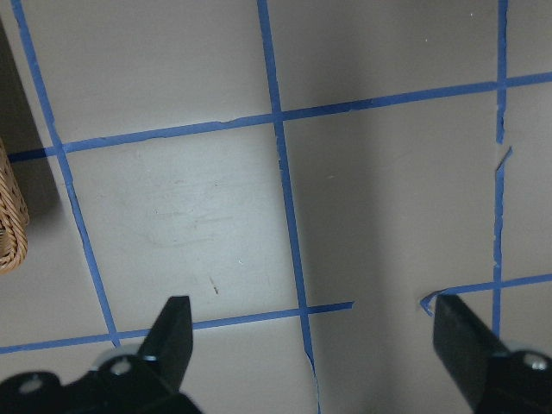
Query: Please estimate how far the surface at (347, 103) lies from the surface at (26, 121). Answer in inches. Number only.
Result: 13.2
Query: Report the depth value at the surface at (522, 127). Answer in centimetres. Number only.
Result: 43.2
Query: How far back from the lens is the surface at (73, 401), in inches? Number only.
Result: 3.7
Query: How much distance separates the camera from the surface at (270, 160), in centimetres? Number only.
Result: 43.8
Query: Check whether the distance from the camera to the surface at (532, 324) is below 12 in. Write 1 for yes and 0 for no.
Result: 0
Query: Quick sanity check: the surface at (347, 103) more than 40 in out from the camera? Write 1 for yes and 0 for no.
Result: 0
